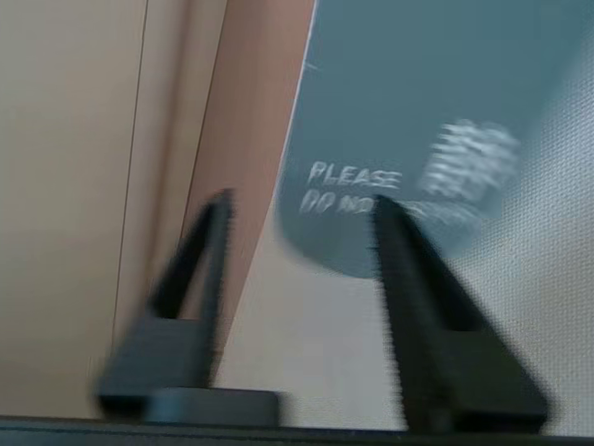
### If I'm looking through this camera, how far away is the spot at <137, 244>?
About 62.7 cm.

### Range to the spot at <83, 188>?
54.0 cm or so.

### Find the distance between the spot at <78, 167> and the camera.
It's roughly 52.2 cm from the lens.

